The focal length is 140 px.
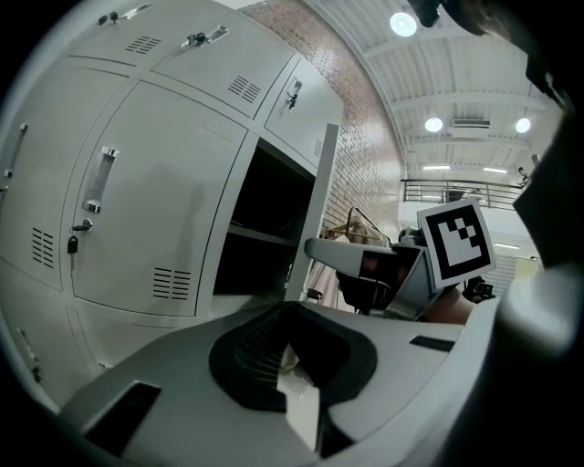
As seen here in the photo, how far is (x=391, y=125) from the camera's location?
324.0cm

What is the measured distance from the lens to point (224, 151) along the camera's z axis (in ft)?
0.750

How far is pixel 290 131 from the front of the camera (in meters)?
0.322

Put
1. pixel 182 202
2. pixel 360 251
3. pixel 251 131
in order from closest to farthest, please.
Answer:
1. pixel 360 251
2. pixel 182 202
3. pixel 251 131

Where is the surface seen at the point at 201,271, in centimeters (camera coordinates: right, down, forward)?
(-17.1, 7.6, 23.0)

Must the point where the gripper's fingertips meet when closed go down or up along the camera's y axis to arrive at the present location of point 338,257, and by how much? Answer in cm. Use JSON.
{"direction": "up", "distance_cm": 2.8}

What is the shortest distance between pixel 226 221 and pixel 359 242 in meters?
1.146

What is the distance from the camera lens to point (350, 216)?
994 mm

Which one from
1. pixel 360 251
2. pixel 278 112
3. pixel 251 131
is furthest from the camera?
pixel 278 112

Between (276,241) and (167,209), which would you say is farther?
(276,241)

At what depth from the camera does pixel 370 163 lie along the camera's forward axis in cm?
177.6

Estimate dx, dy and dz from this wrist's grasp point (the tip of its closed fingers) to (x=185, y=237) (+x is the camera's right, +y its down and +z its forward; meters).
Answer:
(-0.192, -0.043, 0.098)

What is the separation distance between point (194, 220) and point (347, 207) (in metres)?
1.424

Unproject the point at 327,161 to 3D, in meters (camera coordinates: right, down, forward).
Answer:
(0.051, -0.099, 0.179)

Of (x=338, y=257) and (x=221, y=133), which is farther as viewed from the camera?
(x=221, y=133)

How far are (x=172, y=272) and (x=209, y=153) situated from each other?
0.225m

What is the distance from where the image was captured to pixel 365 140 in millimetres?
1628

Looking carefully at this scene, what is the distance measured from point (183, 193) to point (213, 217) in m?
0.067

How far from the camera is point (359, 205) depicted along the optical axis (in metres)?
1.605

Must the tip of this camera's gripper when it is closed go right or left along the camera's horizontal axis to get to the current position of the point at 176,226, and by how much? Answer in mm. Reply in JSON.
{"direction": "left", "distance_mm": 202}

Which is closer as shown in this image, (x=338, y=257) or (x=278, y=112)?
(x=338, y=257)

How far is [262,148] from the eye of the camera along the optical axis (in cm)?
30.0

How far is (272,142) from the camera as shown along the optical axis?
0.293 meters

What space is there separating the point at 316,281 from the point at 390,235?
3.423m

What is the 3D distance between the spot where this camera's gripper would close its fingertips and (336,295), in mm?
805

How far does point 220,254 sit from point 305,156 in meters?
0.339

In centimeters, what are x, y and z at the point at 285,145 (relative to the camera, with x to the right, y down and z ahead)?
(-1.4, -22.0, 31.8)
